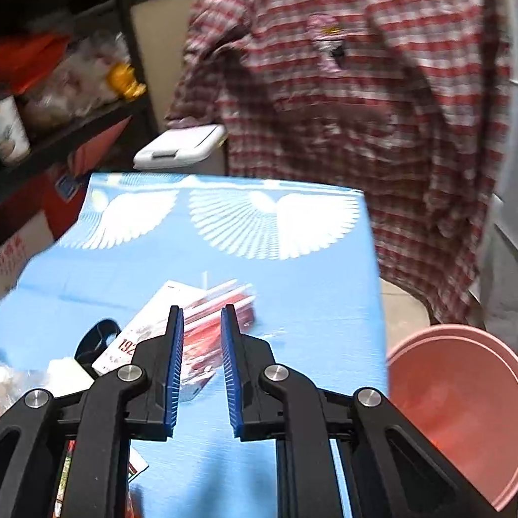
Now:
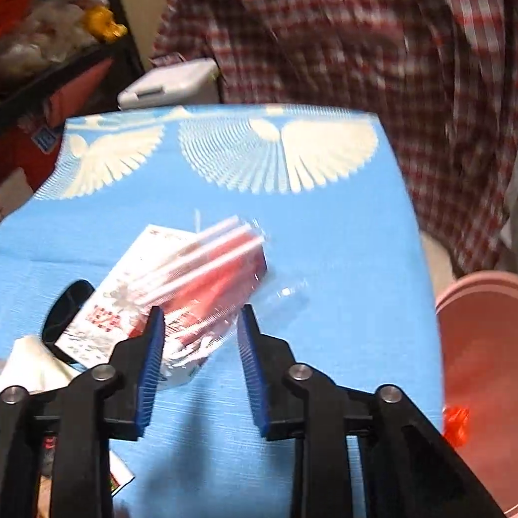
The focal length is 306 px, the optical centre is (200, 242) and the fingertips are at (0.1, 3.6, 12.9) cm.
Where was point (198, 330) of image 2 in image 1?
[203, 360]
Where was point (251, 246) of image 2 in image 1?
[245, 301]
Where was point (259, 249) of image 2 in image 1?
[251, 305]
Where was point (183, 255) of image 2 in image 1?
[194, 306]
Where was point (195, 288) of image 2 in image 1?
[201, 330]
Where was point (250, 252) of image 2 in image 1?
[244, 306]
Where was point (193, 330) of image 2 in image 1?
[199, 359]
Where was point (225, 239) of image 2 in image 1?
[226, 296]
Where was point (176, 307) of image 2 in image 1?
[186, 343]
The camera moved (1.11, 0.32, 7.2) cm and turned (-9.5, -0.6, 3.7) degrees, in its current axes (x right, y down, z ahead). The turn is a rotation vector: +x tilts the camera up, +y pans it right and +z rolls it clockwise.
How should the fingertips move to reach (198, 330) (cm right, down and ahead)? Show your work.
Match in image 1: (203, 360)
Lens distortion: too large to triangulate
Depth ≈ 17.3 cm
Right of the camera ≈ -0.1 cm
Down from the camera ≈ 5.2 cm
From the fingertips = (right, down, depth) − fingertips = (-0.1, 5.2, 17.3) − (0.1, 3.6, 12.9) = (-0.2, 1.6, 4.4) cm
Would closing now pinch that exact spot? no
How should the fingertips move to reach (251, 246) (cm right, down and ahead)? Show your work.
Match in image 1: (245, 301)
Lens distortion: small
Corrected for the turn = (245, 301) rotated by (9.5, 0.6, -3.7) degrees = (250, 247)
Disparity in x = 250 − 251 = -1 px, too small to triangulate
Depth ≈ 19.9 cm
Right of the camera = (x − centre x) × depth / focal length = (251 − 200) × 19.9 / 306 = 3.3 cm
Down from the camera = (y − centre y) × depth / focal length = (246 − 242) × 19.9 / 306 = 0.3 cm
From the fingertips = (right, down, depth) − fingertips = (3.3, 0.3, 19.9) − (0.1, 3.6, 12.9) = (3.2, -3.3, 7.0) cm
Would closing now pinch that exact spot? no
